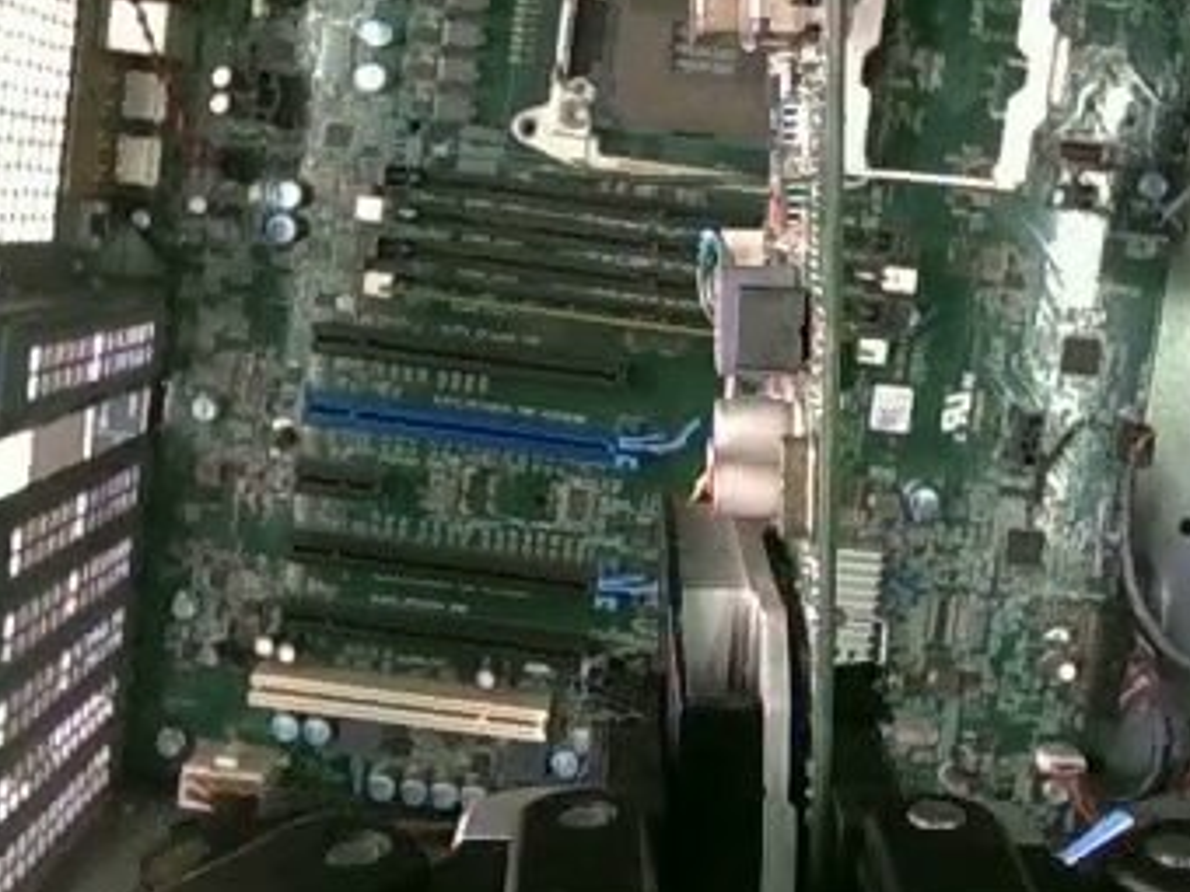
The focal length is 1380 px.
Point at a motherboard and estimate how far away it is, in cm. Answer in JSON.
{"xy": [544, 264], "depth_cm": 39.6}
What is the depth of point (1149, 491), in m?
0.41
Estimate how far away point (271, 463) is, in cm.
40.1
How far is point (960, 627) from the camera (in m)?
0.41
